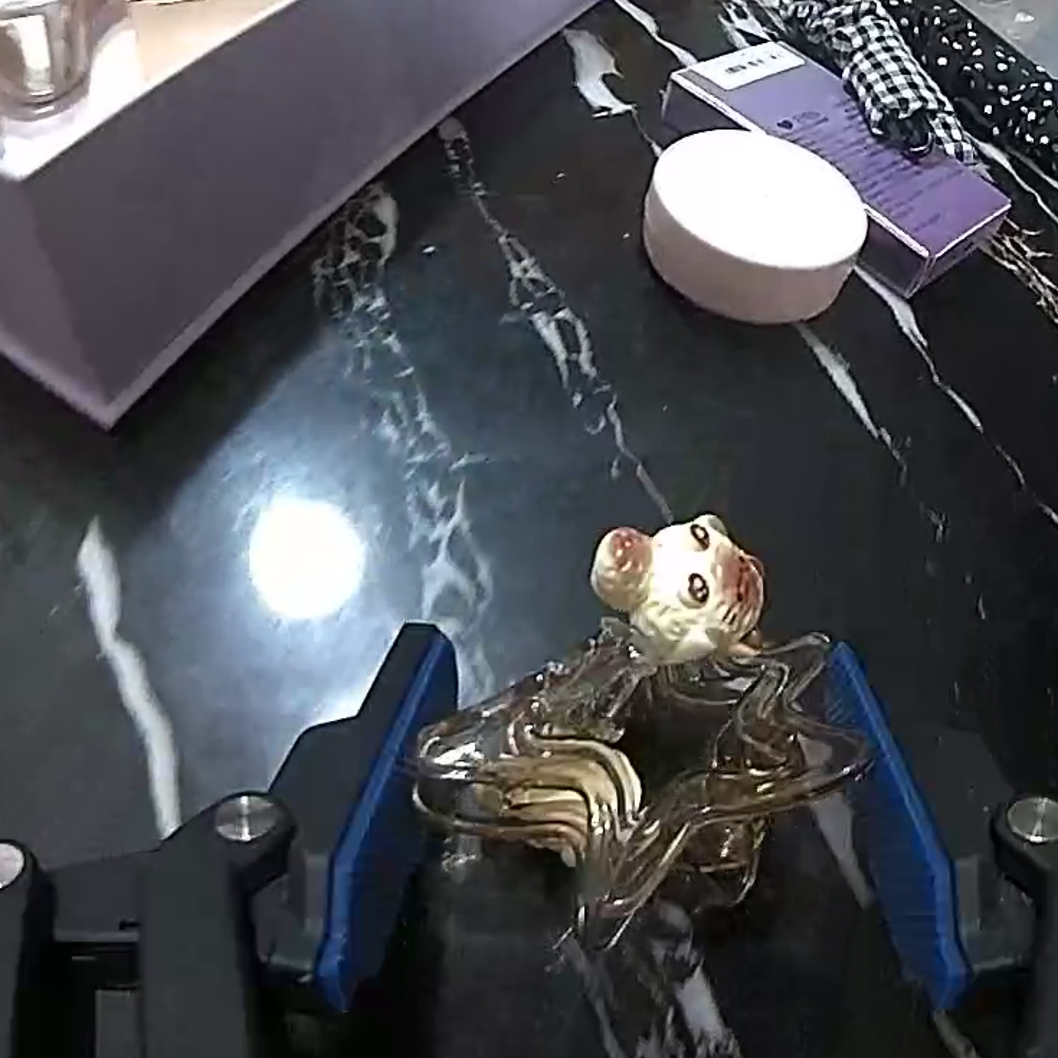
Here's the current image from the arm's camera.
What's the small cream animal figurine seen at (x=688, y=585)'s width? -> Something like 1.6 cm.
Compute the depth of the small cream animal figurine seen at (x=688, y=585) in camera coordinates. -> That's 10.5 cm.
